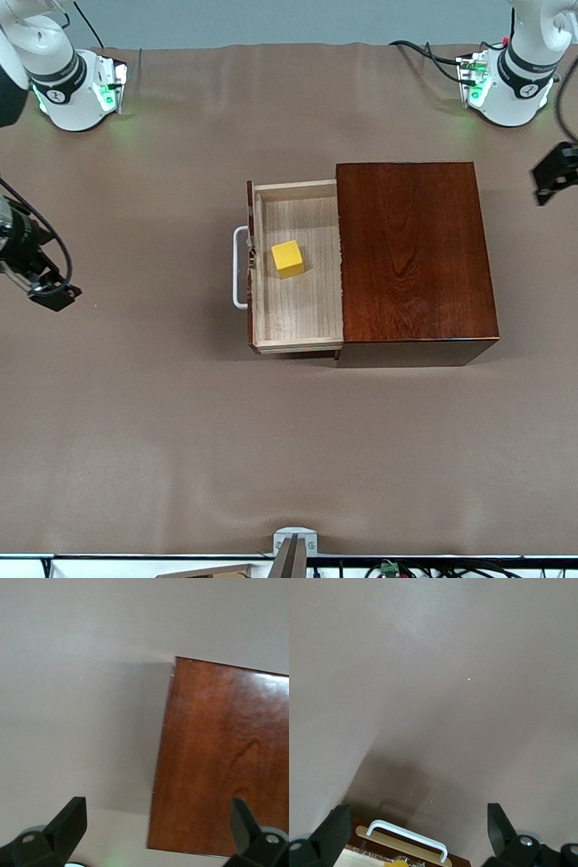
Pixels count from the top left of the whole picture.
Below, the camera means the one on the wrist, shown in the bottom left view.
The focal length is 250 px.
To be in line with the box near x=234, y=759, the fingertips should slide 4 in to the right.
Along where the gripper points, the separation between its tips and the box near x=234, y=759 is 10 in.
